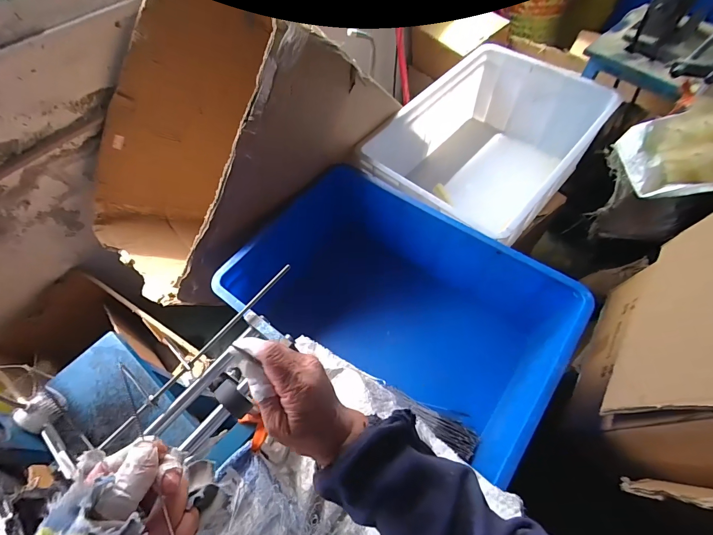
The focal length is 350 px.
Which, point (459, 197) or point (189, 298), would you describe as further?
point (459, 197)

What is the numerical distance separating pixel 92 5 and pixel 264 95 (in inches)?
17.50

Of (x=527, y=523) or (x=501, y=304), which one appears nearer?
(x=527, y=523)

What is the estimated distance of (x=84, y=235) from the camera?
38.68 inches

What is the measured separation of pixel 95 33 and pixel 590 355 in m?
1.27

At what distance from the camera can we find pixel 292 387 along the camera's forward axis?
0.26 m

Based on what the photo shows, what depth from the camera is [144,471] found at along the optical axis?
203 millimetres

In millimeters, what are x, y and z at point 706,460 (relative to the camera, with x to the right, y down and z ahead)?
(438, 242, 441)

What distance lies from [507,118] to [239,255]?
3.240 ft

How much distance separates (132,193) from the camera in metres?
0.95

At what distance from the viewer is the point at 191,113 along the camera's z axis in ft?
3.12

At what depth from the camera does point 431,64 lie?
4.542ft

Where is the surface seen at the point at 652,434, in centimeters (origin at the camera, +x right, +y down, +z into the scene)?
(42.6, 23.9, 50.5)

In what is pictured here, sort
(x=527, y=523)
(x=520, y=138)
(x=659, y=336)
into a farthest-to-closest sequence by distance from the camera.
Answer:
(x=520, y=138)
(x=659, y=336)
(x=527, y=523)

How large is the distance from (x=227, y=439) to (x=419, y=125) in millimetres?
913

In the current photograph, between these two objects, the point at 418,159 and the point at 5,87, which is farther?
the point at 418,159

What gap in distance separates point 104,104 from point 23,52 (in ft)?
0.52

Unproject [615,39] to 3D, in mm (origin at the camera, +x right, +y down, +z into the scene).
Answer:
(683, -603, 929)

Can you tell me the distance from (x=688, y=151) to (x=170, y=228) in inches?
49.95

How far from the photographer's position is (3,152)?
761 millimetres

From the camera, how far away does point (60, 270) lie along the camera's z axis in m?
0.99

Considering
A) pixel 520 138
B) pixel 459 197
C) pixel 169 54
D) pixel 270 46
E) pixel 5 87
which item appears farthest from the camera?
pixel 520 138

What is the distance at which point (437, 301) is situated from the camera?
2.939 ft
